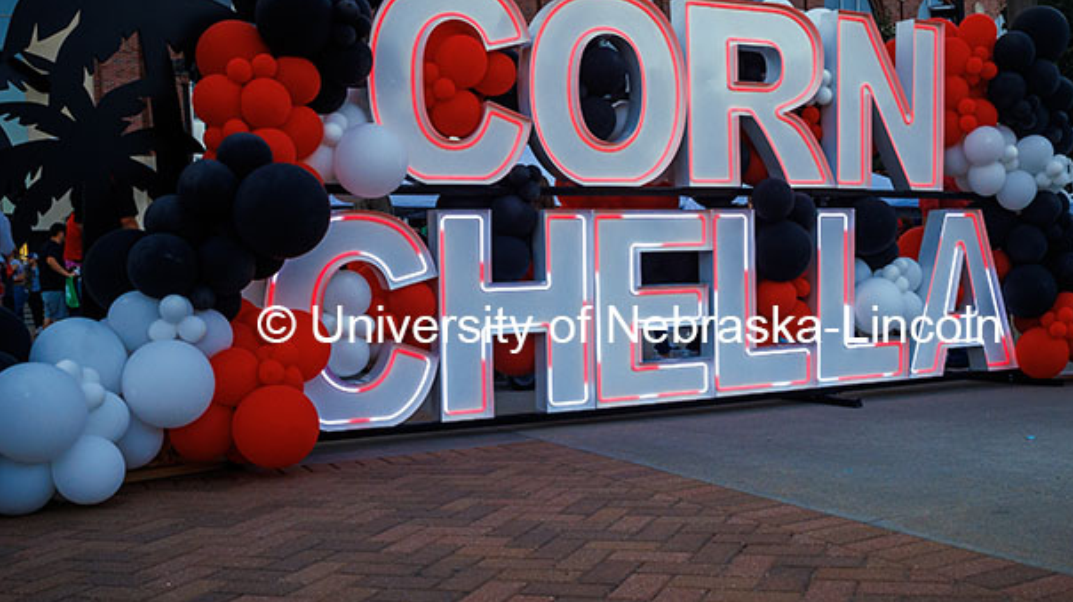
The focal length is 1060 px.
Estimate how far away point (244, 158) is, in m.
5.06
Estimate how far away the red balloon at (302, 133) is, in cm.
549.2
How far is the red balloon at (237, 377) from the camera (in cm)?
519.1
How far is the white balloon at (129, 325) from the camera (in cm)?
503.9
